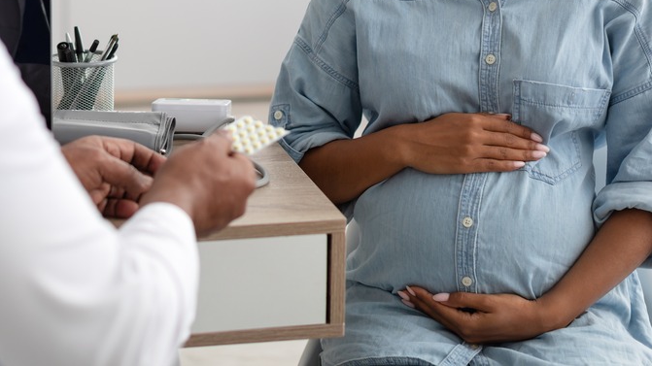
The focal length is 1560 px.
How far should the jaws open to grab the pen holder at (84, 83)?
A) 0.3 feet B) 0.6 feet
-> A)
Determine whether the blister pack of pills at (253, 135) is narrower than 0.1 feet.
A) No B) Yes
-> A)
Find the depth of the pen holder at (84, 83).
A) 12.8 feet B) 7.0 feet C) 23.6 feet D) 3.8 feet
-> B)
